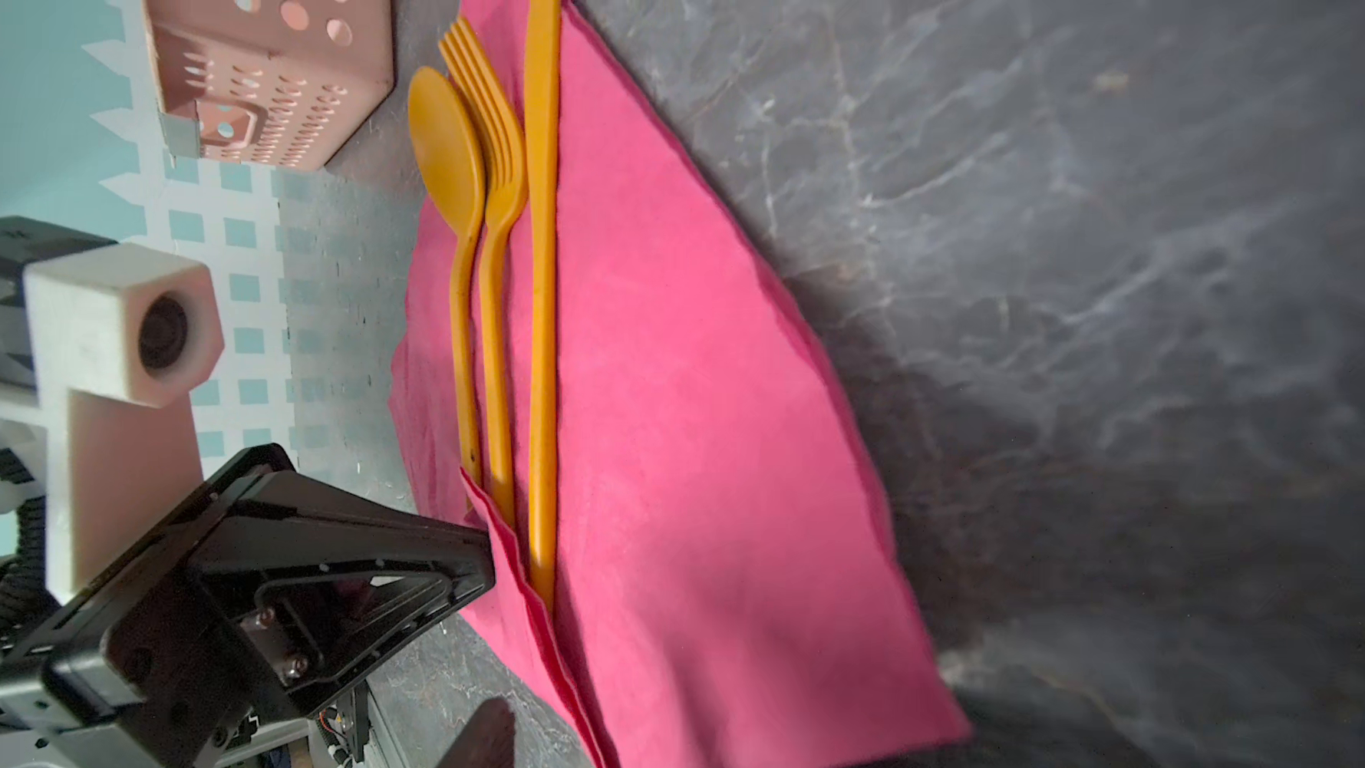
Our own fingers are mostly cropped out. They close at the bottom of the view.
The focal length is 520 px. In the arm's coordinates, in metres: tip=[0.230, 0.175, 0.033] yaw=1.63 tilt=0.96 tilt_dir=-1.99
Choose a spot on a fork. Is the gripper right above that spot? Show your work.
Fork: at (462, 52)
Where the gripper would land: (675, 706)
Error right in the image ≈ -0.073 m
Error up in the image ≈ 0.146 m
Image right, in the arm's axes = (cos(yaw), sin(yaw)) = (cos(1.63), sin(1.63)) = (-0.059, 0.998)
Image up, in the arm's axes = (-sin(yaw), cos(yaw)) = (-0.998, -0.059)
Move = error right · image right + error up · image up = -0.073 · (-0.059, 0.998) + 0.146 · (-0.998, -0.059) = (-0.141, -0.081) m
Goal = tip + move = (0.230, 0.175) + (-0.141, -0.081) = (0.089, 0.094) m
Distance to move = √((-0.141)² + (-0.081)²) = 0.163 m
Lined up (within 0.02 m)? 0.163 ≥ 0.02, so no
